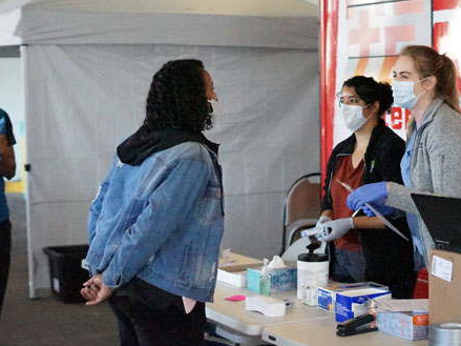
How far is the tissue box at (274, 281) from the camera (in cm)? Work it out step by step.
Opposite edges: (246, 282), (297, 280)
True size ≈ 19.9 cm
Size in pixels = √((297 - 246)² + (282 - 280)²) = 51 px
Focal length ≈ 830 px
Depth = focal length × true size / size in pixels = 830 × 19.9 / 51 = 323.9 cm
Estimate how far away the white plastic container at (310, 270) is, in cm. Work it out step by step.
Opposite edges: (312, 242), (312, 306)
True size ≈ 24.1 cm
Size in pixels = 306 - 242 = 64 px
Depth = focal length × true size / size in pixels = 830 × 24.1 / 64 = 312.5 cm
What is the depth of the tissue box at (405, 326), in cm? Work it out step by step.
Opposite edges: (376, 326), (428, 326)
True size ≈ 16.3 cm
Size in pixels = 428 - 376 = 52 px
Depth = focal length × true size / size in pixels = 830 × 16.3 / 52 = 260.2 cm
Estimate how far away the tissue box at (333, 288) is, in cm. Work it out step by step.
Opposite edges: (317, 306), (383, 286)
True size ≈ 25.0 cm
Size in pixels = √((383 - 317)² + (306 - 286)²) = 69 px
Depth = focal length × true size / size in pixels = 830 × 25.0 / 69 = 300.7 cm
